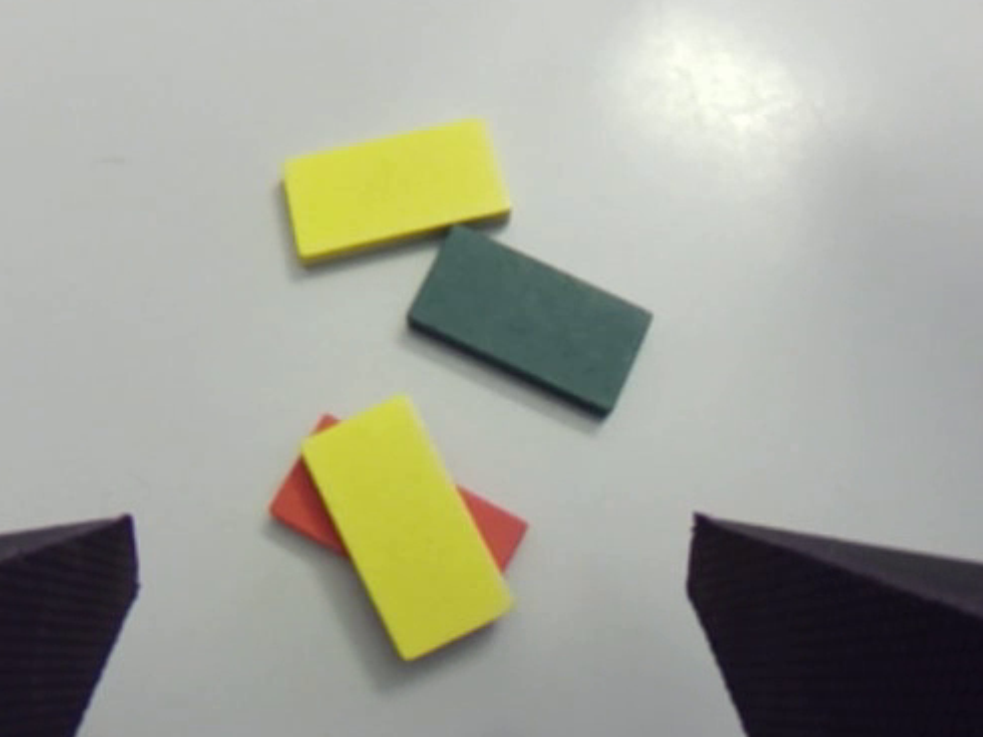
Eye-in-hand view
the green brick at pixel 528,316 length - 4.2 cm
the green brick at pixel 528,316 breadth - 2.2 cm
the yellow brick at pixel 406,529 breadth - 2.1 cm
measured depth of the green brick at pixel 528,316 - 16.8 cm
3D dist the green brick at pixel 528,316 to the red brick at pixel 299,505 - 5.4 cm
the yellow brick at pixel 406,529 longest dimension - 4.2 cm
